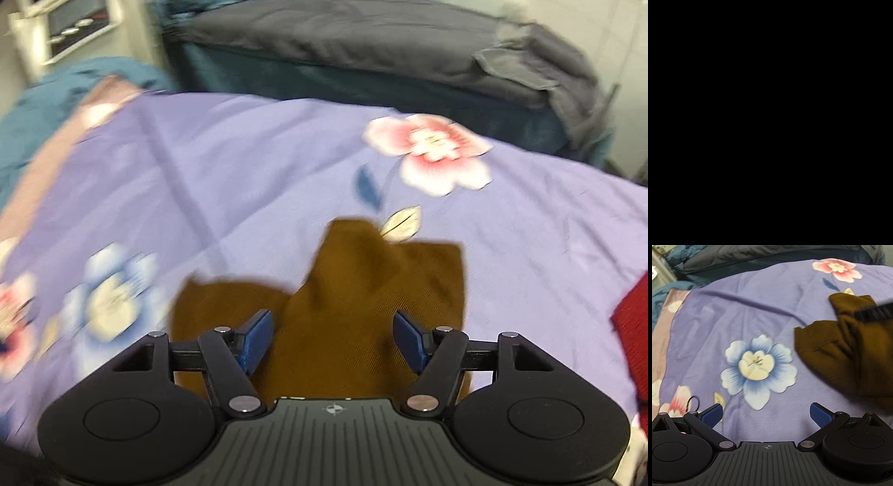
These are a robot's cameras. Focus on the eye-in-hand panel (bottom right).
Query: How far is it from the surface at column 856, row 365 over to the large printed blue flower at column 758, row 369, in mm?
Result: 170 mm
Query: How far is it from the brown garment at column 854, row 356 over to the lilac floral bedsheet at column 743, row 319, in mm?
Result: 243 mm
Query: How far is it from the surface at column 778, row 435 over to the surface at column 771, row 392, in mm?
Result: 74 mm
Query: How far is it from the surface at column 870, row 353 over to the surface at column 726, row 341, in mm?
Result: 277 mm
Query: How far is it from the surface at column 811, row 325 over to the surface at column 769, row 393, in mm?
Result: 148 mm
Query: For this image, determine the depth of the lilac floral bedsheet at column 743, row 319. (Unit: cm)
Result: 30.4 cm
